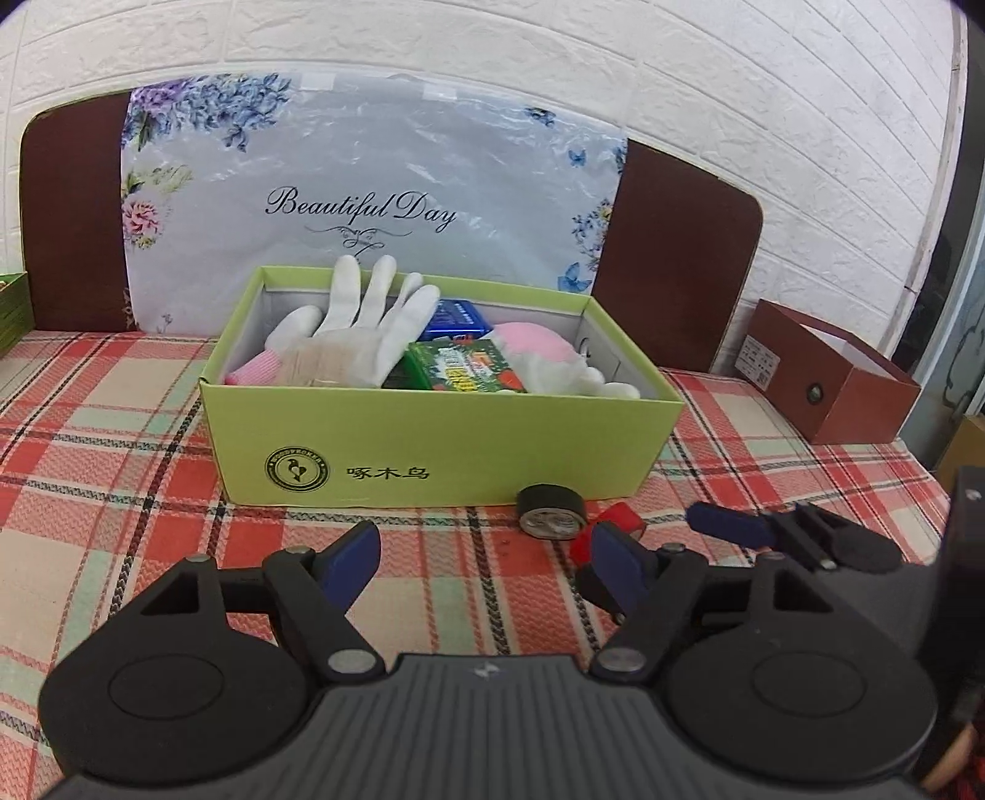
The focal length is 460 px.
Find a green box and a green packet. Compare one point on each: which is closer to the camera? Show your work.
Green box: pixel (289, 445), depth: about 22.0 cm
Green packet: pixel (439, 365), depth: about 27.1 cm
Depths: 22.0 < 27.1
Closer to the camera: green box
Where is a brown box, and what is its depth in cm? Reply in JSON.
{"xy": [836, 390], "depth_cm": 40.4}
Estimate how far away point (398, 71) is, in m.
0.315
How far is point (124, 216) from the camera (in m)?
0.300
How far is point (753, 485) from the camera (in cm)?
36.6
